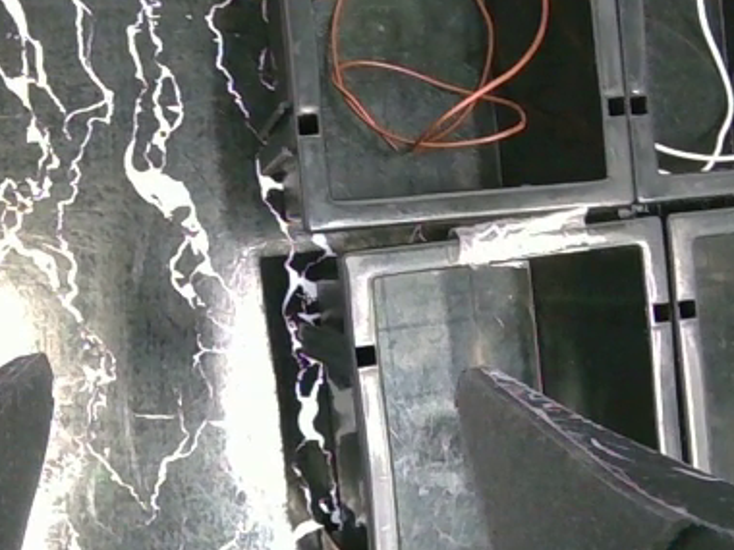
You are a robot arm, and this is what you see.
Query: What's the straight distance from the surface at [719, 247] over to the surface at [723, 165]? Measure in millimetres. Leave out the unit.
Result: 39
Query: Let me know the depth of the surface at [255, 500]. Measure in millimetres. Leave out the unit.
Result: 317
Query: I need to know: is the surface at [377, 450] over 100 millimetres from the camera?
Result: Yep.
Query: Camera distance of the surface at [536, 439]? Measure in millimetres. Leave out the unit.
Result: 116
Query: From the camera, how far is the surface at [657, 174]? Measure in millimetres. Leave out the unit.
Result: 282
Query: Which of the two, the surface at [723, 165] or the surface at [78, 165], is further from the camera?
Result: surface at [723, 165]
